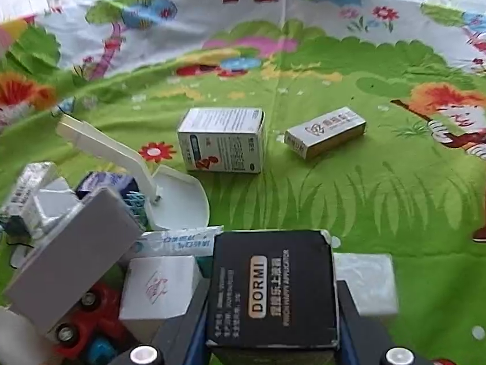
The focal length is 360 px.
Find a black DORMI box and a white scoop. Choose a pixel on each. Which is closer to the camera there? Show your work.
Black DORMI box: pixel (272, 311), depth: about 9.7 cm
White scoop: pixel (176, 199), depth: about 25.4 cm
Compare the depths: 9.7 < 25.4
Closer: black DORMI box
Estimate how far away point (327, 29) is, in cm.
50.3
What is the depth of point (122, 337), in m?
0.183
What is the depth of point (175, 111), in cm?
37.7
